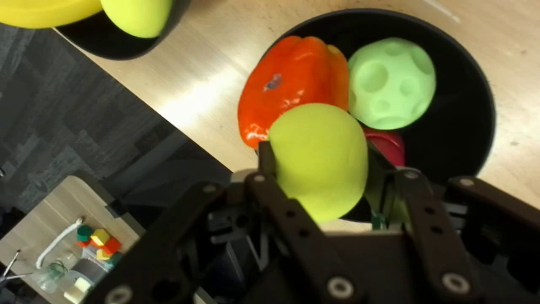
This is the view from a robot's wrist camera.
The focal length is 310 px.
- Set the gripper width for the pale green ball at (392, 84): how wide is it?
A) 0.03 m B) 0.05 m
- B
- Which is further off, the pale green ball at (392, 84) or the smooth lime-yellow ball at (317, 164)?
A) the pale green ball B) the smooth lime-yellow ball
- A
